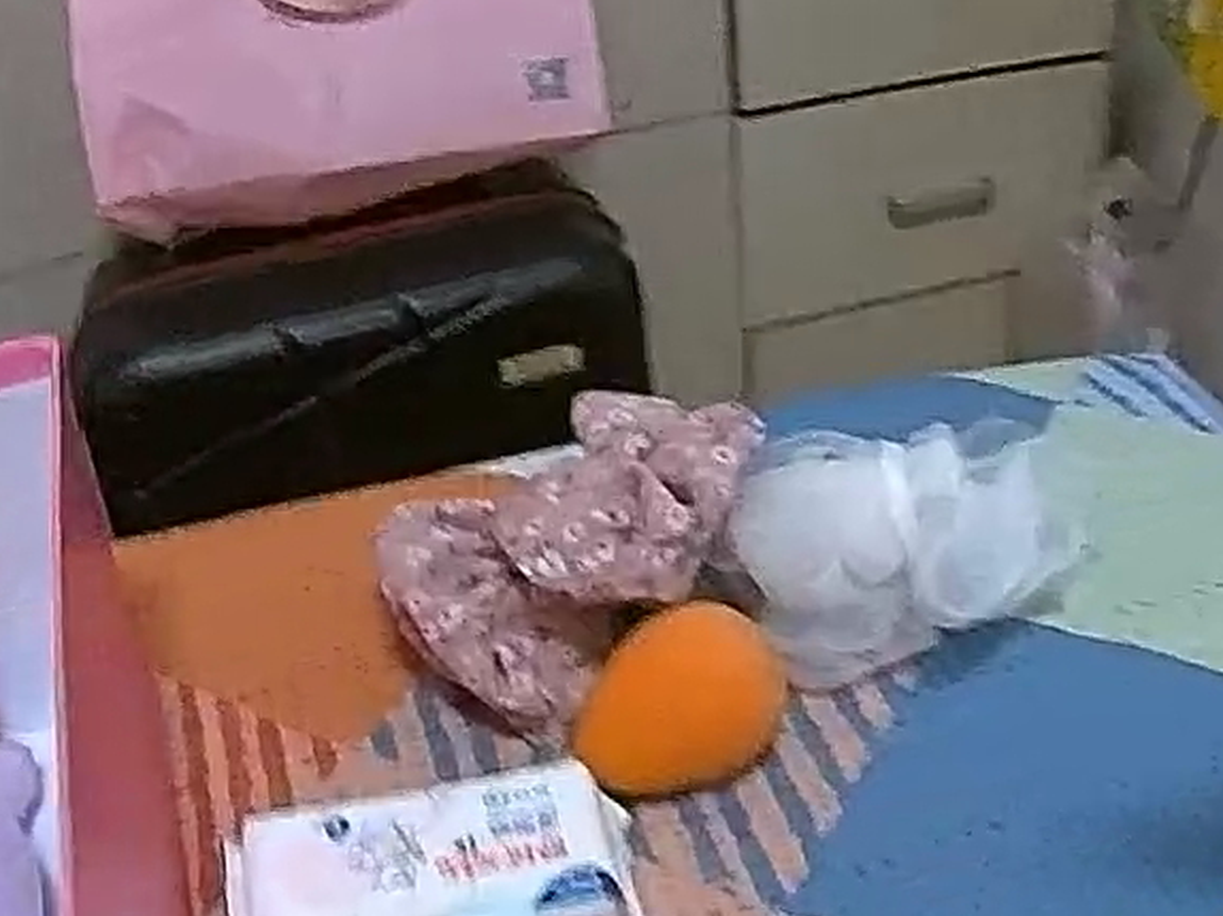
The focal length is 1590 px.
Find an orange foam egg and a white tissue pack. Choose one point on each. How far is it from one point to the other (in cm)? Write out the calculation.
Orange foam egg: pixel (691, 695), depth: about 35.6 cm
White tissue pack: pixel (512, 868), depth: about 32.6 cm
Offset across the image: about 5.0 cm
Depth offset = 35.6 - 32.6 = 3.0 cm
Distance = sqrt(offset across the image^2 + depth offset^2) = sqrt(5.0^2 + 3.0^2) = 5.8 cm
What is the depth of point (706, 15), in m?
1.10
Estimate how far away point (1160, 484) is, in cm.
46.9
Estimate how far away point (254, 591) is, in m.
0.44
